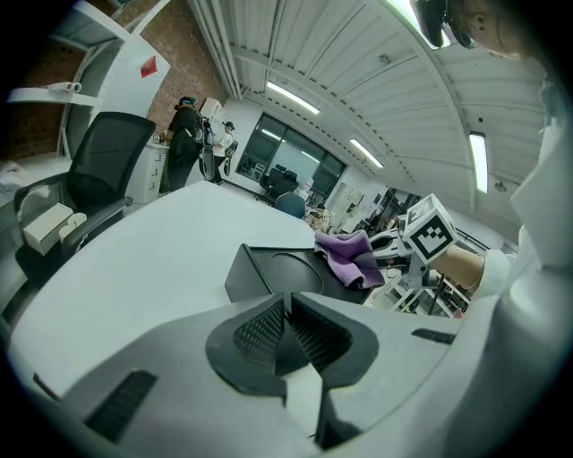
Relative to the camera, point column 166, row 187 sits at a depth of 169.8 cm.
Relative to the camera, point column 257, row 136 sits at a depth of 370.0 cm.
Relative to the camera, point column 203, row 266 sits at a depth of 20.6 cm.
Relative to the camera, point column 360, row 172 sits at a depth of 457.3 cm.
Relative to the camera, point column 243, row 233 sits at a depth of 37.0 cm.
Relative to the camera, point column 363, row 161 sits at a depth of 419.5 cm.
